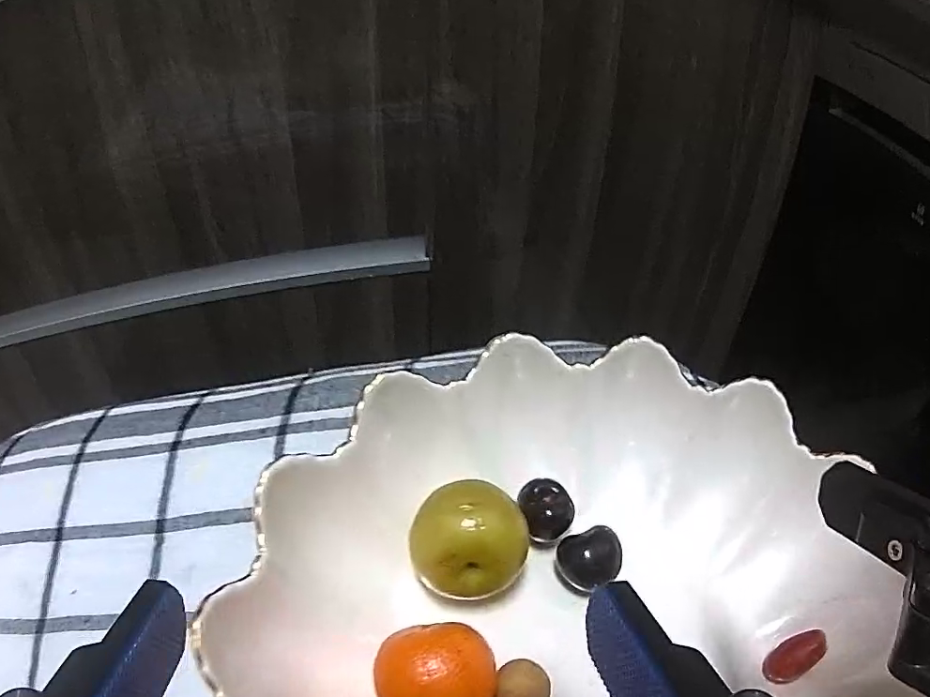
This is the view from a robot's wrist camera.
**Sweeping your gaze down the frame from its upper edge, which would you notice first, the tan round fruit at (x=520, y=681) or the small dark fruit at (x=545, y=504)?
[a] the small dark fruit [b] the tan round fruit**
[a]

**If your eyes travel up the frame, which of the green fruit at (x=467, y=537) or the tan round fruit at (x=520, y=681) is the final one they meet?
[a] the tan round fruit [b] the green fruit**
[b]

